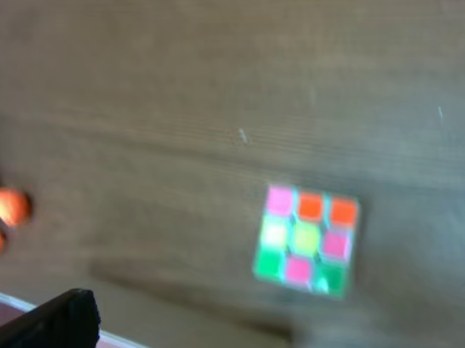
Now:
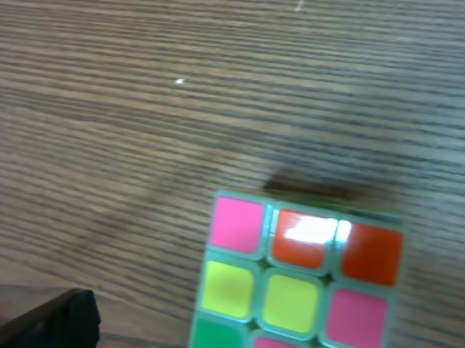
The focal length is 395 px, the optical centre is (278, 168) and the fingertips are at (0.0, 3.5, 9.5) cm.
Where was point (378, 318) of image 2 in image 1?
[344, 241]
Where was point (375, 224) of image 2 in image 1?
[344, 200]
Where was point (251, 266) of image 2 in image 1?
[287, 224]
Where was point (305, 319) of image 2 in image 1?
[312, 246]
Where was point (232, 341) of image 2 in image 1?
[278, 259]
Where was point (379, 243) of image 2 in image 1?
[345, 208]
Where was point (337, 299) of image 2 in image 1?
[326, 235]
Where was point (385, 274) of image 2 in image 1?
[348, 222]
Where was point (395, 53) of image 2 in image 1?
[362, 121]
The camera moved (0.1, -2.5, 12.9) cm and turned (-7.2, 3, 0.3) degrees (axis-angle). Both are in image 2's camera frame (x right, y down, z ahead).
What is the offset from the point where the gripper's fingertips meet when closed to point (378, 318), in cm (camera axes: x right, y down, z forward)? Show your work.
Match in image 1: (344, 241)
Lens distortion: small
With the camera's turn undone = (344, 241) rotated by (7.2, -3, -0.3) degrees = (322, 190)
Parallax in y = 190 − 318 = -128 px
Pixels from centre = 190 − 168 = 22 px
Depth = (focal length × move down − pixels from centre × move ahead) / parallax = (395 × (-2.5) − 22 × 12.9) / (-128) = (-987.5 − 283.8) / (-128) = -1271.3 / (-128) = 9.9 cm
Right of the camera = (x − centre x) × depth / focal length = (378 − 278) × 9.9 / 395 = 2.5 cm
Down from the camera = (y − centre y) × depth / focal length = (318 − 168) × 9.9 / 395 = 3.8 cm
Offset = (right, down, depth) − fingertips = (2.5, 3.8, 9.9) − (0.0, 3.5, 9.5) = (2.5, 0.3, 0.4) cm
Between the fingers? maybe
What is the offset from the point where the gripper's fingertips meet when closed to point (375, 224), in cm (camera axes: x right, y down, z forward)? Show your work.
Match in image 1: (344, 200)
Lens distortion: small
With the camera's turn undone = (344, 200) rotated by (7.2, -3, -0.3) degrees = (323, 150)
Parallax in y = 150 − 224 = -74 px
Pixels from centre = 150 − 168 = -18 px
Depth = (focal length × move down − pixels from centre × move ahead) / parallax = (395 × (-2.5) − (-18) × 12.9) / (-74) = (-987.5 − (-232.2)) / (-74) = -755.3 / (-74) = 10.2 cm
Right of the camera = (x − centre x) × depth / focal length = (375 − 278) × 10.2 / 395 = 2.5 cm
Down from the camera = (y − centre y) × depth / focal length = (224 − 168) × 10.2 / 395 = 1.4 cm
Offset = (right, down, depth) − fingertips = (2.5, 1.4, 10.2) − (0.0, 3.5, 9.5) = (2.5, -2.1, 0.7) cm
Between the fingers? no
